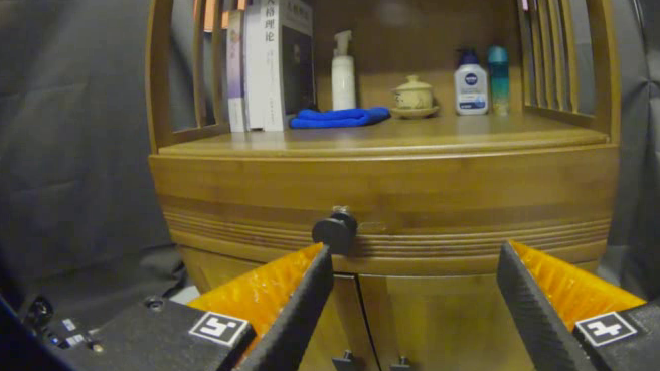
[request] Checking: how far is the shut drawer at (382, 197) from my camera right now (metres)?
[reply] The camera is 0.301 m from the shut drawer at (382, 197).
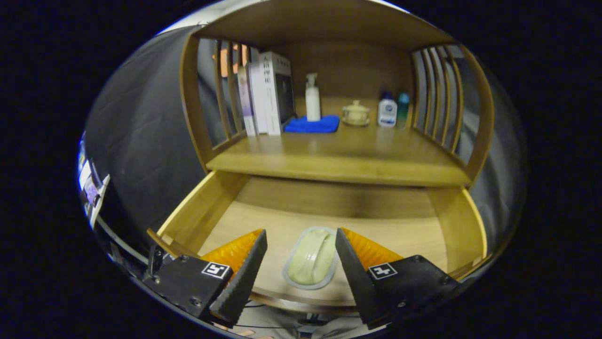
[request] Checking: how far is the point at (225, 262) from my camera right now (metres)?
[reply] The camera is 0.074 m from the point at (225, 262).
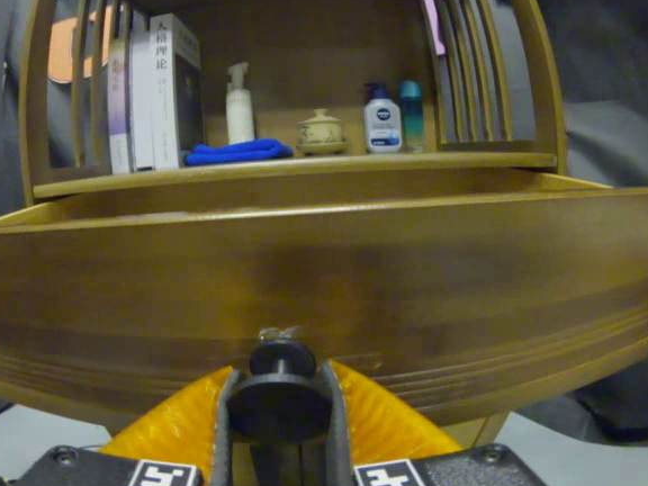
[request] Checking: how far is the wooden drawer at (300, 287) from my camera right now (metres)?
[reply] The camera is 0.135 m from the wooden drawer at (300, 287).
